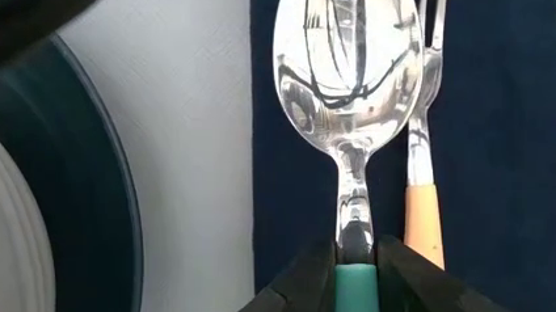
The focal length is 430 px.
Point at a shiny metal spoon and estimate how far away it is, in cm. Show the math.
Position in the image: (348, 32)
Endpoints: (281, 102), (415, 102)
Span in the image = 415 - 281 = 134 px
Real span ≈ 3.5 cm
Distance from the camera = focal length * real span / span in the image = 430 * 3.5 / 134 = 11.2 cm
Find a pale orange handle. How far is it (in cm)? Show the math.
Position in the image: (424, 234)
Endpoints: (405, 229), (439, 225)
Span in the image = sqrt((439 - 405)^2 + (229 - 225)^2) = 34 px
Real span ≈ 1.2 cm
Distance from the camera = focal length * real span / span in the image = 430 * 1.2 / 34 = 15.2 cm
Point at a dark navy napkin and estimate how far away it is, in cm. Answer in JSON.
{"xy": [498, 105], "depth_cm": 16.2}
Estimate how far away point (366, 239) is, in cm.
10.3
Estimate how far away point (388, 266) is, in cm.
9.0
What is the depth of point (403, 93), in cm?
11.1
